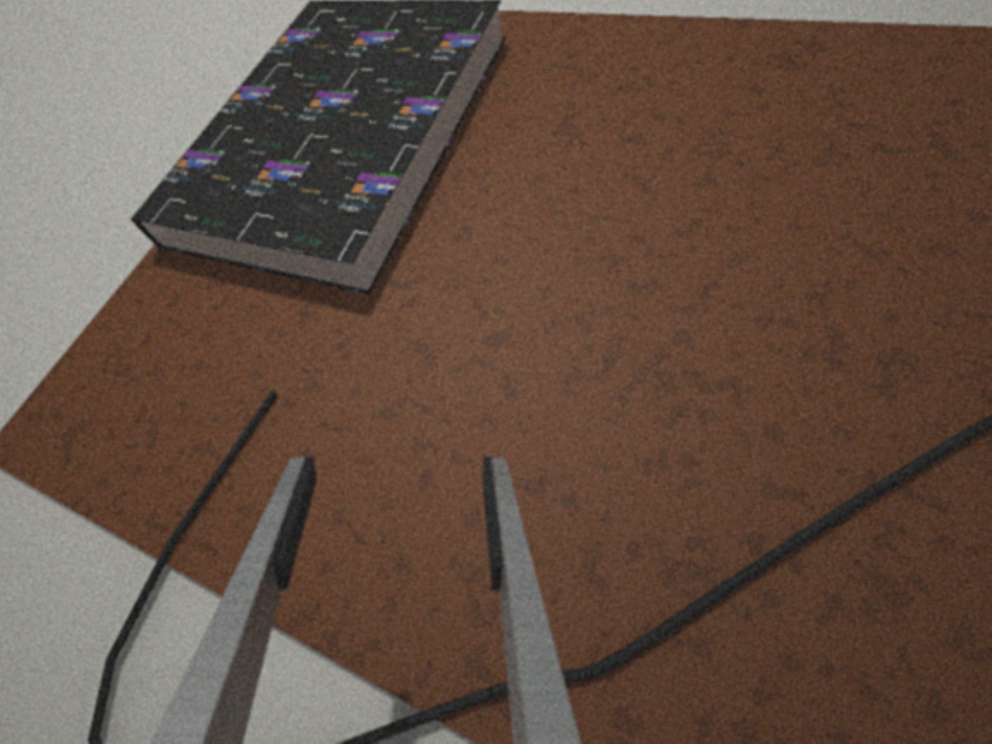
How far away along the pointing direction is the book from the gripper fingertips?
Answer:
about 8 in
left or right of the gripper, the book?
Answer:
left
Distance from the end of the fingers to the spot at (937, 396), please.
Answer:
about 7 in
